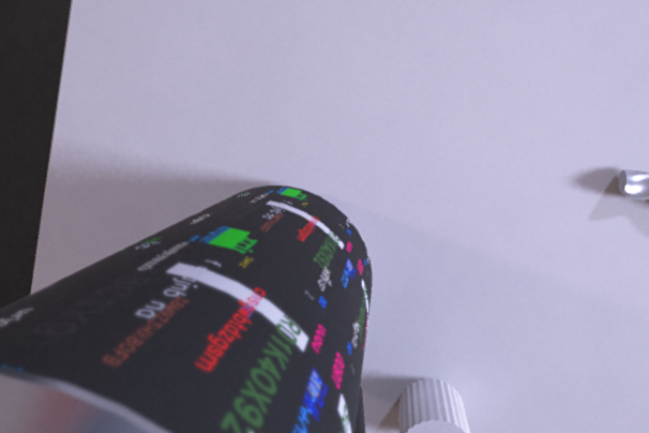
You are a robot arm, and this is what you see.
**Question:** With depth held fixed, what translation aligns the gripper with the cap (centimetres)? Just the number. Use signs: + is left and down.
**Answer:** -3.1, +0.7

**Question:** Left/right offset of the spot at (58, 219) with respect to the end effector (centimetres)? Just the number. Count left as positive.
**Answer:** +10.8

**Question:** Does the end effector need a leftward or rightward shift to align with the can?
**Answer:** left

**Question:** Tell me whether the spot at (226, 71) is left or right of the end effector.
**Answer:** left

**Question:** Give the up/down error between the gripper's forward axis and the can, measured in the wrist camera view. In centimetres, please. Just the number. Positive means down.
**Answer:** -7.0

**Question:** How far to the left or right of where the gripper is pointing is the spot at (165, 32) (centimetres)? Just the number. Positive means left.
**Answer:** +5.8

